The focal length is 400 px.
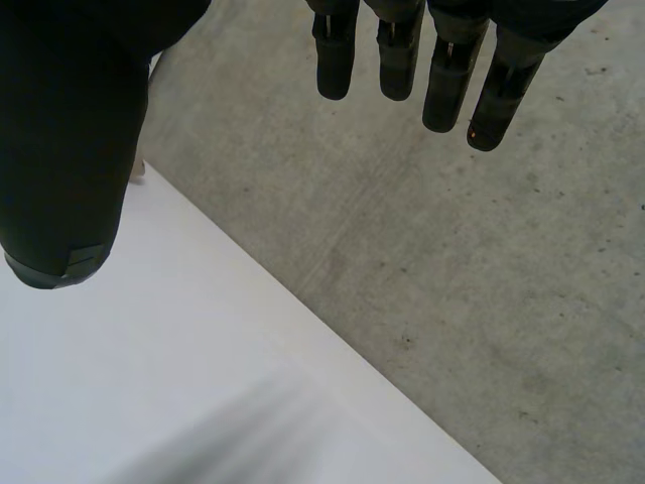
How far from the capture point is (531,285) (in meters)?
0.598

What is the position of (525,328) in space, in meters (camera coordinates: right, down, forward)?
(0.315, 0.136, 0.601)

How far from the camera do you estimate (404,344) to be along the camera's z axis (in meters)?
0.677

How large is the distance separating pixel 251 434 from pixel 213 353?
0.358ft

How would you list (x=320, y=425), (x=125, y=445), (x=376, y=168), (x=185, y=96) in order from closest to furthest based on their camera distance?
(x=125, y=445), (x=320, y=425), (x=376, y=168), (x=185, y=96)

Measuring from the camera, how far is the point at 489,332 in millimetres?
622

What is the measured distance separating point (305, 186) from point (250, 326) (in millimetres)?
299

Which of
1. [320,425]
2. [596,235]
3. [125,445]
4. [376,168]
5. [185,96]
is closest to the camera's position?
[125,445]

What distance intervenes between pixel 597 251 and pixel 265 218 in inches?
21.77

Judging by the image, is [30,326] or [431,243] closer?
[30,326]

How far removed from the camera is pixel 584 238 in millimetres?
570

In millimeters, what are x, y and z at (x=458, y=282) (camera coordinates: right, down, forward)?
(225, 71, 641)

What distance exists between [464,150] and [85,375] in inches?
23.09

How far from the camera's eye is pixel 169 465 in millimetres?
317

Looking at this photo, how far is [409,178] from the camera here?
67.1cm

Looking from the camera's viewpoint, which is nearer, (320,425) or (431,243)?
(320,425)

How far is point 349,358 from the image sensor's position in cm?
66.7

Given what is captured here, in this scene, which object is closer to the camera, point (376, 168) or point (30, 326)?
point (30, 326)

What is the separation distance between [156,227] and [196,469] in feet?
1.387

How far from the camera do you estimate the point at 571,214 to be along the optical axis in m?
0.576

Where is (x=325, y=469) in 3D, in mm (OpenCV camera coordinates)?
(6, 241, 413)

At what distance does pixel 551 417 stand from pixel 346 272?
0.386 metres

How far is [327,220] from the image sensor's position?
0.732m
